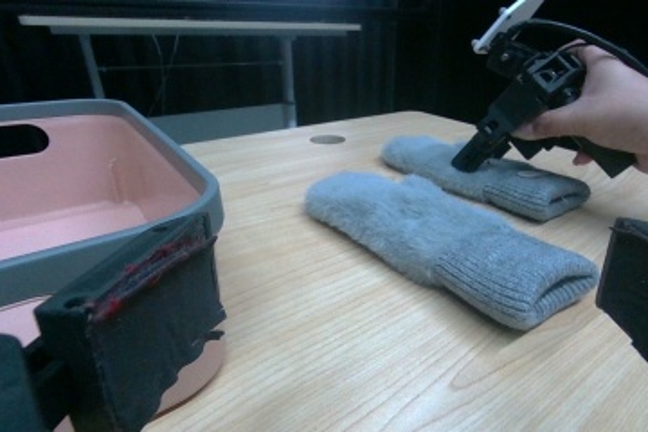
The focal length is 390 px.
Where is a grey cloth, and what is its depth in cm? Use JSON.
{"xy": [443, 240], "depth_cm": 24.5}
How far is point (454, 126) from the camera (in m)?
0.638
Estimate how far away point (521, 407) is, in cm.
17.0
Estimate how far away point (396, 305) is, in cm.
23.1
